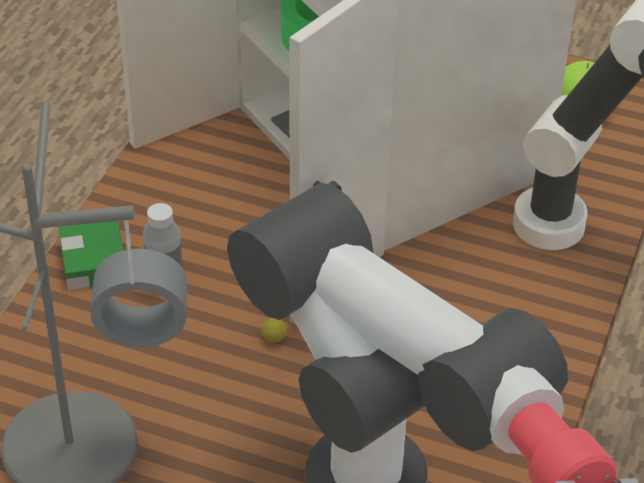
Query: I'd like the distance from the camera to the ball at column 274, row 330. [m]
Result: 1.86
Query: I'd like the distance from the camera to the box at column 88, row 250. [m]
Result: 1.95
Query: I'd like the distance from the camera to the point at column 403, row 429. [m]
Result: 1.64
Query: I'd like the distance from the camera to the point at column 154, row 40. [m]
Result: 2.03
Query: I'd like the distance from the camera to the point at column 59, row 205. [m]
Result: 3.25
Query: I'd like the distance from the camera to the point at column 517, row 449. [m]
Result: 1.52
